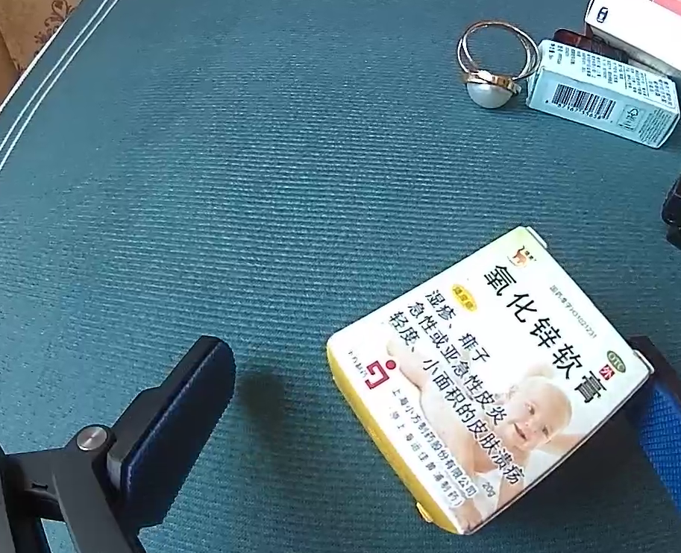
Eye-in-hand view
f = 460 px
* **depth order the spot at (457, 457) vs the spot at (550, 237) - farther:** the spot at (550, 237)
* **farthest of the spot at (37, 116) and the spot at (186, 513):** the spot at (37, 116)
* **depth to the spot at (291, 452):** 120 mm
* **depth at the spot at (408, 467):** 77 mm
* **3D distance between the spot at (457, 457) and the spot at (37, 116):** 251 mm
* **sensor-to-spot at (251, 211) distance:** 158 mm
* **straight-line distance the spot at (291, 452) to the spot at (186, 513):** 37 mm
